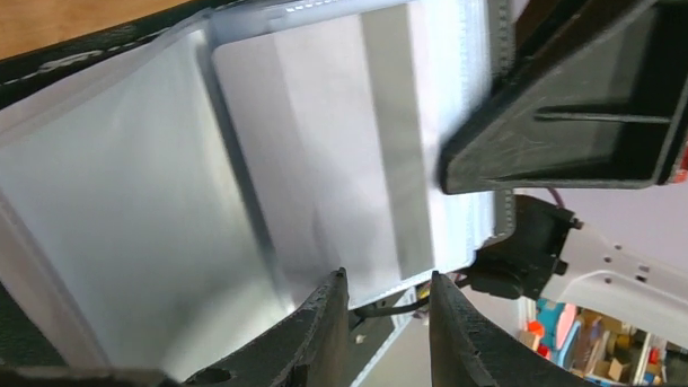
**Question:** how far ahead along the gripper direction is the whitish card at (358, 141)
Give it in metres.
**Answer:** Around 0.018m forward.

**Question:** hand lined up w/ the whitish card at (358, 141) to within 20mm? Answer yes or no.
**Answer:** no

